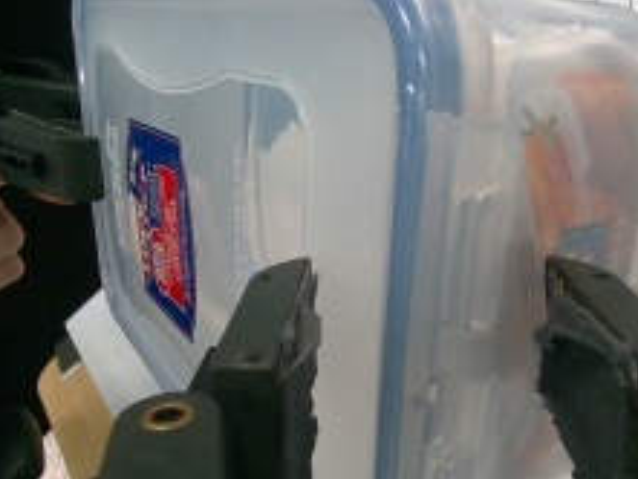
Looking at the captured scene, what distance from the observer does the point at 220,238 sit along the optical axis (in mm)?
184

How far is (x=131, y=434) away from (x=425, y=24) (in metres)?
0.06

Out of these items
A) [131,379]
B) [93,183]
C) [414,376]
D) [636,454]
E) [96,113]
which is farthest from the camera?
[131,379]

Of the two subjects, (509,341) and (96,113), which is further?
(96,113)

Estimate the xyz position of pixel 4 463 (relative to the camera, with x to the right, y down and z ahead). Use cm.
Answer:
(-21.3, 15.3, 43.8)

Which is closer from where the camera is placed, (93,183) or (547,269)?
(547,269)

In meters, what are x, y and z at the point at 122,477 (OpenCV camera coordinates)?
(-0.018, 0.022, 0.059)

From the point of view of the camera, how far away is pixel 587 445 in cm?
8.1

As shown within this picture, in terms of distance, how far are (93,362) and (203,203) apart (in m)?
0.37

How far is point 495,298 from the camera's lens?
0.10 m

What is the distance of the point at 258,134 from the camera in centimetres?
15.0

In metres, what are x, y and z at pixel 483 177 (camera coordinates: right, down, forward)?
(0.024, -0.009, 0.089)

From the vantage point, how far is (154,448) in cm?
6.3

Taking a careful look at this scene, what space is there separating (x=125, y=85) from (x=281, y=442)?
0.594 feet

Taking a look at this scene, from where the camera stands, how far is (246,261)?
172mm

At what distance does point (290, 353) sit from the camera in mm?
79

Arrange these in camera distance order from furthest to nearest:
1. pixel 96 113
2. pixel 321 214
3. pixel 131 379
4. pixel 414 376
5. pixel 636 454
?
pixel 131 379 → pixel 96 113 → pixel 321 214 → pixel 414 376 → pixel 636 454

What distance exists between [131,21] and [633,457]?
0.638 ft

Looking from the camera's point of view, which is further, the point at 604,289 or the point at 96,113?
the point at 96,113

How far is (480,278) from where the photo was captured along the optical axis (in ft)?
0.31

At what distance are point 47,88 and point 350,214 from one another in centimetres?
21.2

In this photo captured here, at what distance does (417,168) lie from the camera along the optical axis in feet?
0.28

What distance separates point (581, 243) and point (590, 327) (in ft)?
0.14
